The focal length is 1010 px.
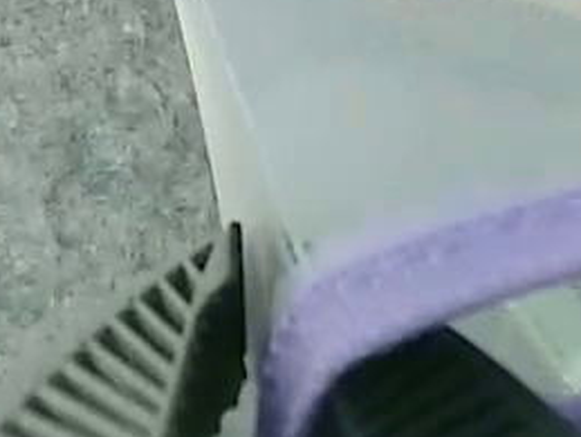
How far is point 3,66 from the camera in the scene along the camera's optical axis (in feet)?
0.931

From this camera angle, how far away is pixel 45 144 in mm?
283

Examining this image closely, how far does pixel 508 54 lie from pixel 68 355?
164 mm

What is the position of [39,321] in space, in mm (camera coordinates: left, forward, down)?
(68, 283, 27)

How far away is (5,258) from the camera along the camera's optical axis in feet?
0.928

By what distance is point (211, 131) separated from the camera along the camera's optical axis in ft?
0.897

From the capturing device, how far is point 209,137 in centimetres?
27.8

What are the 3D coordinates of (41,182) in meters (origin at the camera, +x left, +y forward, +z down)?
(0.069, 0.283, -0.010)

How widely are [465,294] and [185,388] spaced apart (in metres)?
0.029

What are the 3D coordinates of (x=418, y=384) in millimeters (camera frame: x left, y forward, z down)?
(-13, 105, 17)

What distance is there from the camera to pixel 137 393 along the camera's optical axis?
0.331 feet

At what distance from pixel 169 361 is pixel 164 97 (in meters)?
0.185

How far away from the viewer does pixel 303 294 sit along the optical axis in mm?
107

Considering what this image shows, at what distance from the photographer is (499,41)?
0.800 feet

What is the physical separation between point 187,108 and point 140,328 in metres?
0.176

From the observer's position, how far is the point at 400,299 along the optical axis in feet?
0.341
